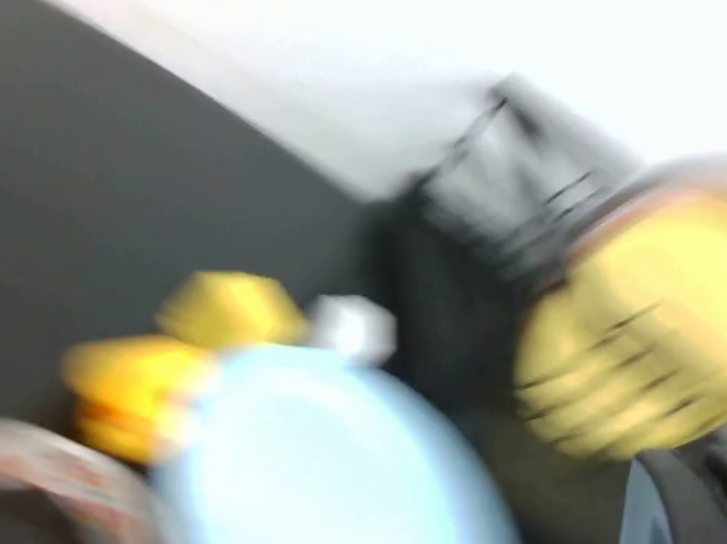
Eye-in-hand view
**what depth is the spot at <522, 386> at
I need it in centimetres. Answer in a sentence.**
It's about 61.2 centimetres away.

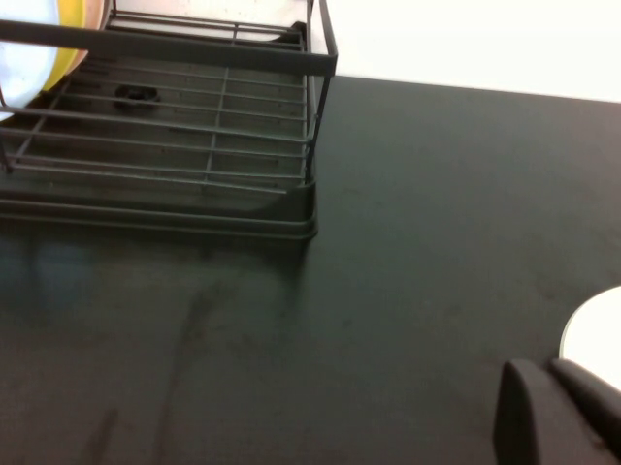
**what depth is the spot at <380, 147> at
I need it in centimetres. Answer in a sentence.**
It's about 52.0 centimetres away.

